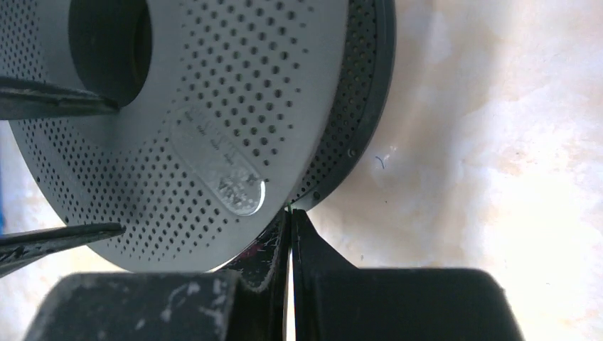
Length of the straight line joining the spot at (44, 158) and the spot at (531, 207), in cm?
~23 centimetres
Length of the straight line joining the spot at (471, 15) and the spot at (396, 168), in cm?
~7 centimetres
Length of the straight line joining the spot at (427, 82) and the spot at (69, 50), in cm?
~16 centimetres
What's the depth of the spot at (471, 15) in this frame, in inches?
~5 inches
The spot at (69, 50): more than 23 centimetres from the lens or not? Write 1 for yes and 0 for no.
0
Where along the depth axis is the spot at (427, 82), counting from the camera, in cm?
~13 centimetres
